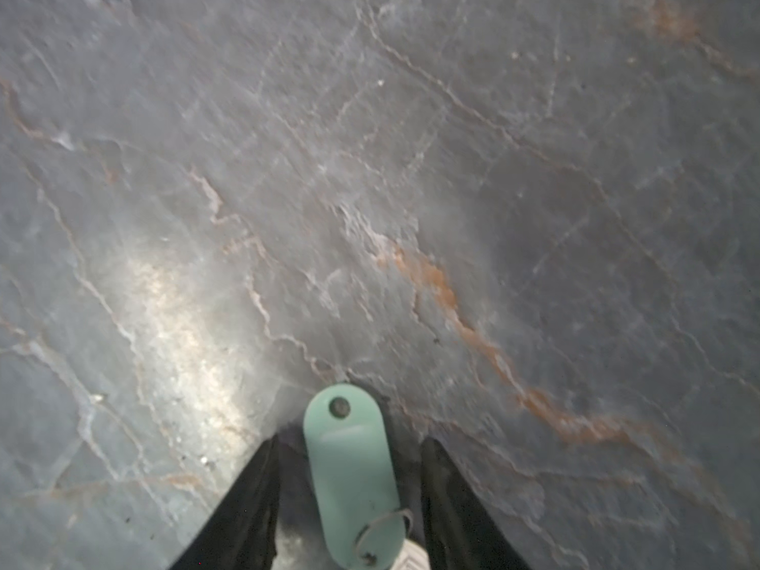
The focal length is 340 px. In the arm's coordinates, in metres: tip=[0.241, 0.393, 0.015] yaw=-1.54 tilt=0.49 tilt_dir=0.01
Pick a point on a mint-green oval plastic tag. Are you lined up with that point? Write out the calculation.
Mint-green oval plastic tag: at (346, 478)
Going straight down, the gripper lands at: (345, 459)
Gap right in the image ≈ 0.000 m
Gap up in the image ≈ -0.005 m
Image right, in the arm's axes = (cos(yaw), sin(yaw)) = (cos(-1.54), sin(-1.54)) = (0.031, -1.000)
Image up, in the arm's axes = (-sin(yaw), cos(yaw)) = (1.000, 0.031)
Move = gap right × image right + gap up × image up = 0.000 × (0.031, -1.000) + (-0.005) × (1.000, 0.031) = (-0.005, 0.000) m
Target = tip + move = (0.241, 0.393) + (-0.005, 0.000) = (0.236, 0.393) m
Length of the move = √((-0.005)² + 0.000²) = 0.005 m
Lined up (within 0.02 m)? 0.005 < 0.02, so yes
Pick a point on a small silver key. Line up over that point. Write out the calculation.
Small silver key: at (411, 560)
Going straight down, the gripper lands at: (345, 459)
Gap right in the image ≈ 0.018 m
Gap up in the image ≈ -0.030 m
Image right, in the arm's axes = (cos(yaw), sin(yaw)) = (cos(-1.54), sin(-1.54)) = (0.031, -1.000)
Image up, in the arm's axes = (-sin(yaw), cos(yaw)) = (1.000, 0.031)
Move = gap right × image right + gap up × image up = 0.018 × (0.031, -1.000) + (-0.030) × (1.000, 0.031) = (-0.029, -0.019) m
Target = tip + move = (0.241, 0.393) + (-0.029, -0.019) = (0.212, 0.374) m
Length of the move = √((-0.029)² + (-0.019)²) = 0.035 m
Lined up before moving (within 0.02 m)? 0.035 ≥ 0.02, so no
